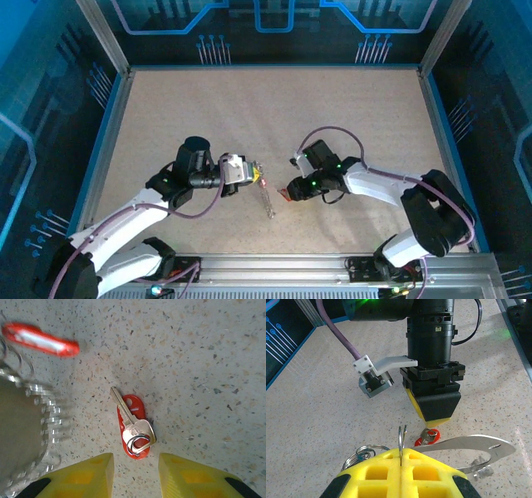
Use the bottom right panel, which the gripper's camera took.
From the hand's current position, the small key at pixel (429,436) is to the right.
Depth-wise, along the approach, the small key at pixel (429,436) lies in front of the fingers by 0.145 m.
